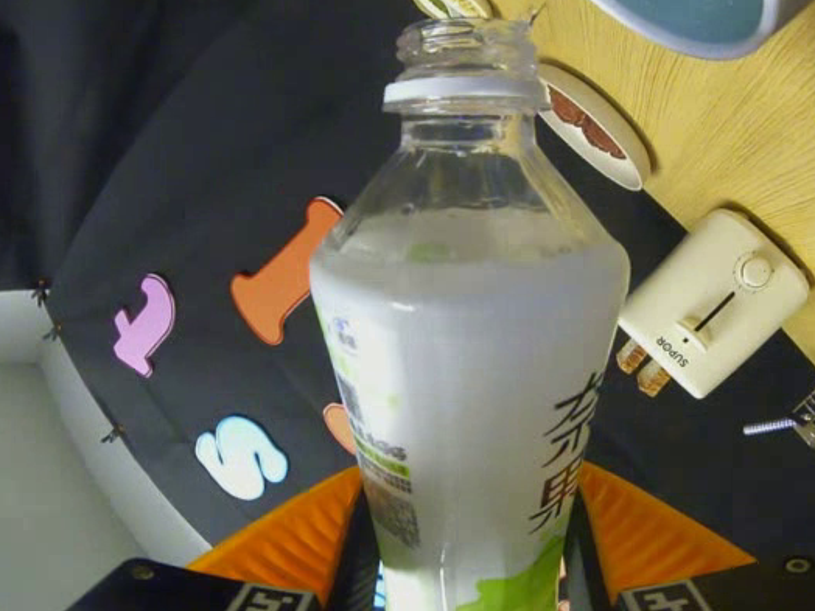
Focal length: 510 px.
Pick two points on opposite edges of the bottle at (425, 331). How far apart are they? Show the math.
Real span: about 5.2 cm
Edges: (315, 307), (604, 372)
Span in pixels = sqrt((604 - 315)^2 + (372 - 307)^2) = 296 px
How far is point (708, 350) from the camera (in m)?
0.368
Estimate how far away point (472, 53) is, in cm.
8.6
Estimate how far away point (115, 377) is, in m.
1.037
